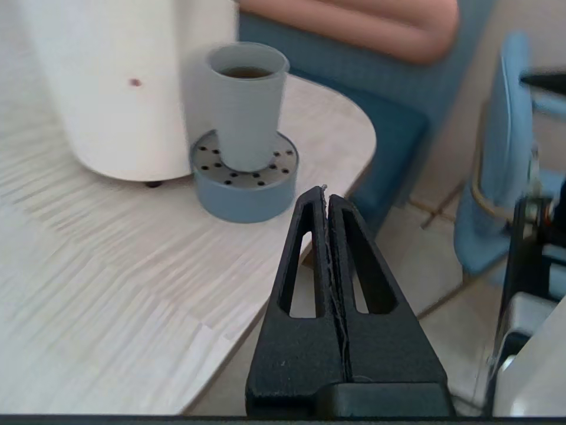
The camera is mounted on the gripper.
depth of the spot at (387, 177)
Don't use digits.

one hundred one centimetres

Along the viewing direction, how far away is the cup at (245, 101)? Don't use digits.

thirty-five centimetres

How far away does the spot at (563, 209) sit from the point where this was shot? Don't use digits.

fifty centimetres

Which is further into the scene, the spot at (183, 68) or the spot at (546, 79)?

the spot at (546, 79)

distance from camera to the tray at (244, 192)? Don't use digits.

forty centimetres

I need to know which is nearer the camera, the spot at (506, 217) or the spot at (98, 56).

the spot at (98, 56)

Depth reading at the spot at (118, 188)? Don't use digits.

forty-six centimetres

